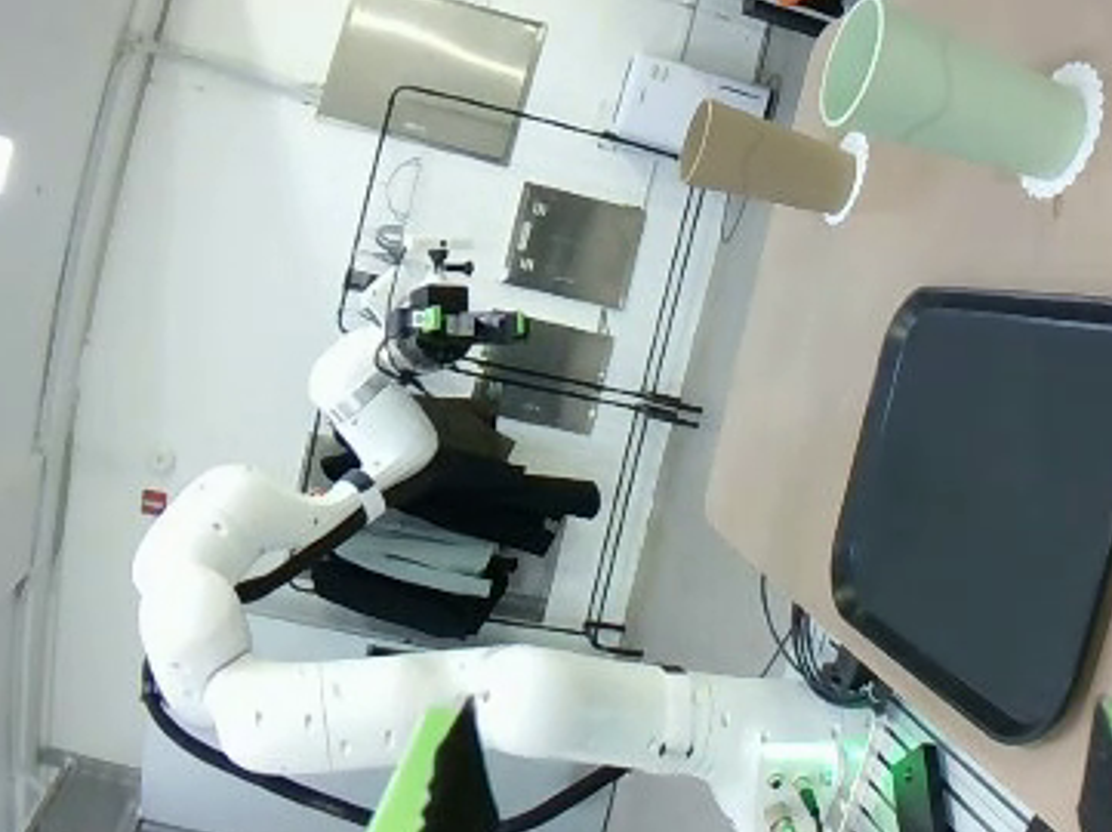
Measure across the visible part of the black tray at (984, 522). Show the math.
Actual span ≈ 26.3 cm
Edge pixels: (943, 693), (1039, 298)
Apparent span = √((1039 − 943)² + (693 − 298)²) = 406 px
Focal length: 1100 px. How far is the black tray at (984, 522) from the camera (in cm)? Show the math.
Distance = focal length × actual span / apparent span = 1100 × 26.3 / 406 = 71.3 cm
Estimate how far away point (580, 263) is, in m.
4.588
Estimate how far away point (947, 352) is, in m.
0.797
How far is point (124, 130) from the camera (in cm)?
399.0
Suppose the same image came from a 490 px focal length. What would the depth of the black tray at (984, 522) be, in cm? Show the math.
Distance = focal length × actual span / apparent span = 490 × 26.3 / 406 = 31.7 cm
